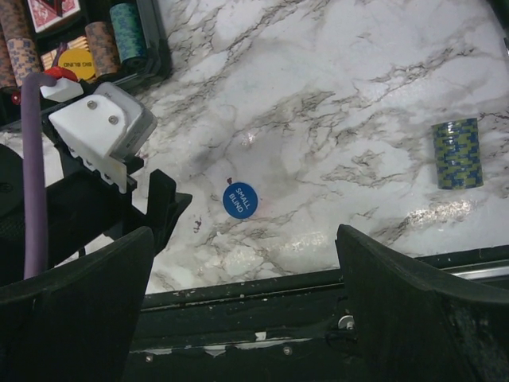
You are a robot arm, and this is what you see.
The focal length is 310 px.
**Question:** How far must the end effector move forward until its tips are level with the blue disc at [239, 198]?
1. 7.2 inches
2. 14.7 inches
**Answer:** 1

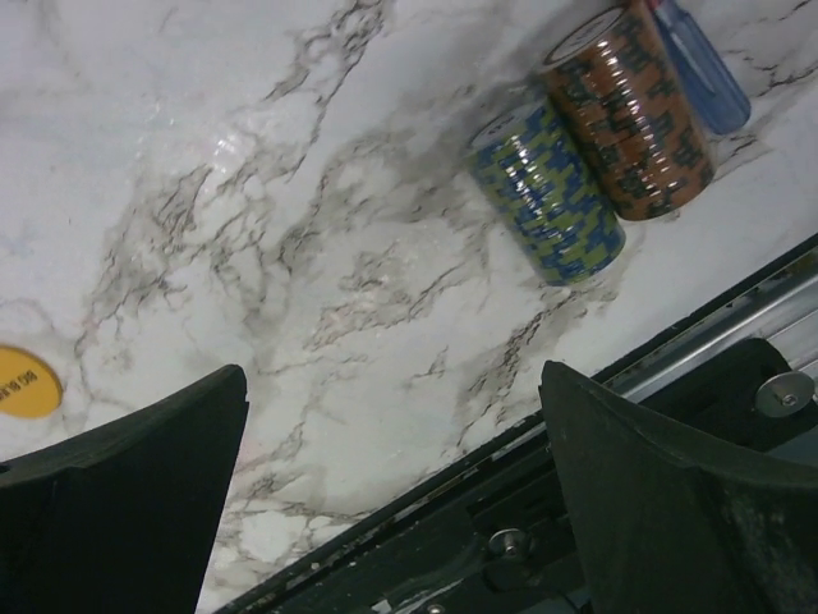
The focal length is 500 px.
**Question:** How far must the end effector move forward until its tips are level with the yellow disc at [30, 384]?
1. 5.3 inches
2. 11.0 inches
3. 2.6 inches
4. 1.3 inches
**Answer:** 3

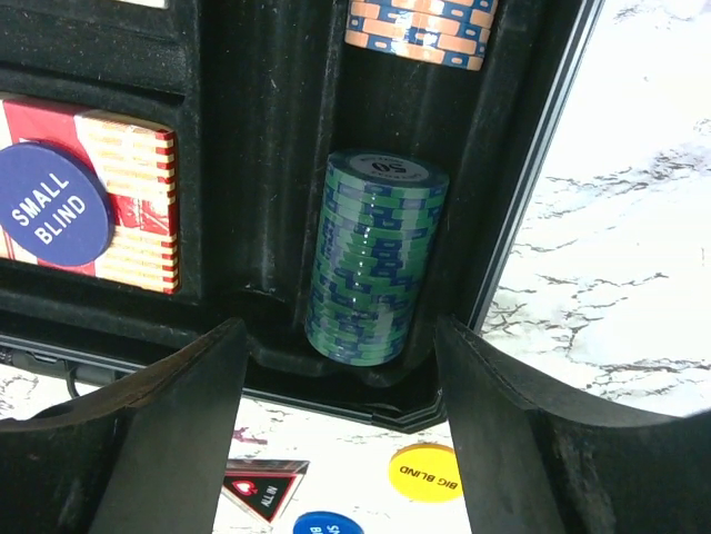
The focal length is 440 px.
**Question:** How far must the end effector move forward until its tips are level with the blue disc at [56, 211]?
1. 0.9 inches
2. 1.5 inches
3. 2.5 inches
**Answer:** 2

